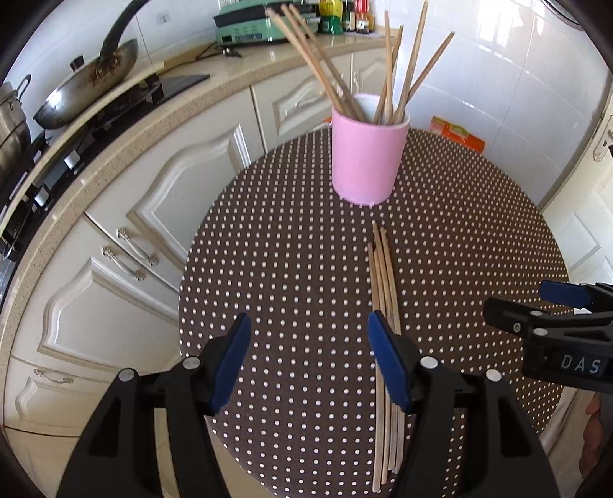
Tell me: the point at <348, 411> or the point at <406, 400>, which is nearer the camera? Tell me briefly.
The point at <406, 400> sits closer.

distance camera the point at <422, 311>
Tell me briefly.
The camera is 202 millimeters from the point at <422, 311>.

From the camera's point of view, is the point at <267, 295> or the point at <323, 405> farther away? Tell me briefly.
I think the point at <267, 295>.

Please tell me the depth of the point at <297, 244> as seen from the camera. Tell me briefly.
I'd say 244 millimeters.

Camera distance of the point at <344, 69>? Tell me briefly.
It's about 540 millimeters away.

